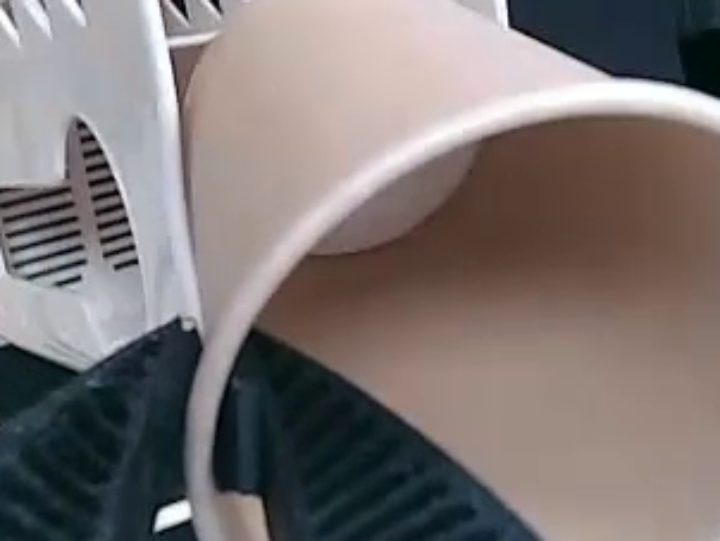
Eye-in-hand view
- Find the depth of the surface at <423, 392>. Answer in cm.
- 19.1 cm
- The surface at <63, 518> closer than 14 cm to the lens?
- Yes
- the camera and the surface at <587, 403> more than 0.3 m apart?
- No
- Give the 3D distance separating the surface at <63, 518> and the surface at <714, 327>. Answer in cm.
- 10.3 cm
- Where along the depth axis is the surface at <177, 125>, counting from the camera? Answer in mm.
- 174 mm
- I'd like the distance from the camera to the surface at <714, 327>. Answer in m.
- 0.164 m
